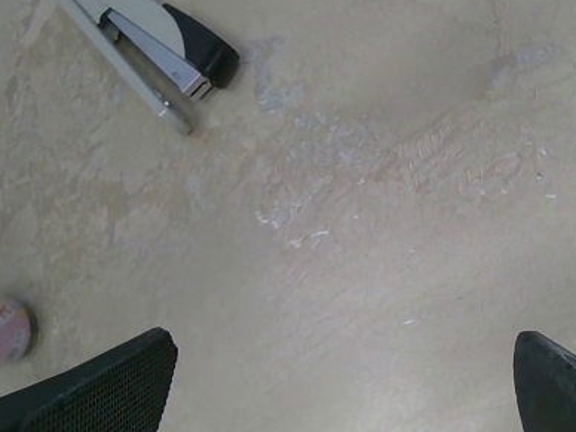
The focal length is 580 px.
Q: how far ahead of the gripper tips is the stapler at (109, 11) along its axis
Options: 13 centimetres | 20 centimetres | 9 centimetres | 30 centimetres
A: 30 centimetres
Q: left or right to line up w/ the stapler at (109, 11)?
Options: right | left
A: left
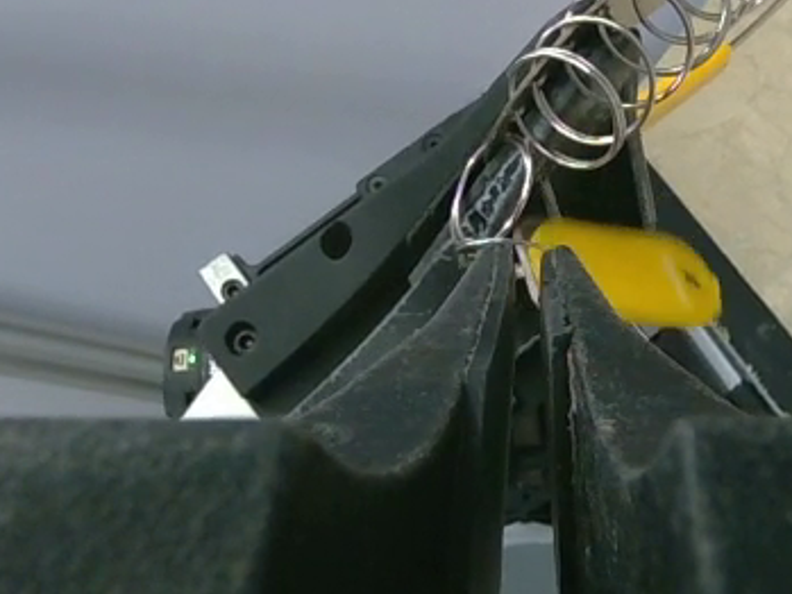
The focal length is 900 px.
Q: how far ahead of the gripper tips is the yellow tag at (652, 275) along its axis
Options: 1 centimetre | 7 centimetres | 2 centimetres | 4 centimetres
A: 2 centimetres
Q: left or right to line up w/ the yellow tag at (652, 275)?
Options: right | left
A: right
